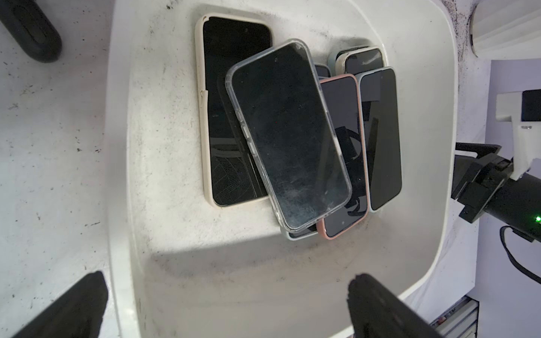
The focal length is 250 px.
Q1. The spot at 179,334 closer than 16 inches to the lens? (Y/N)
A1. Y

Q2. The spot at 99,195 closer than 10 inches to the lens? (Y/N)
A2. Y

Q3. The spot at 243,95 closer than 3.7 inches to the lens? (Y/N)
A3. N

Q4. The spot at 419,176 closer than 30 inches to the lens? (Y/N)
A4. Y

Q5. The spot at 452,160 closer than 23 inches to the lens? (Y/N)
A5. Y

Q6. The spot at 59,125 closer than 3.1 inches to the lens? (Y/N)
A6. N

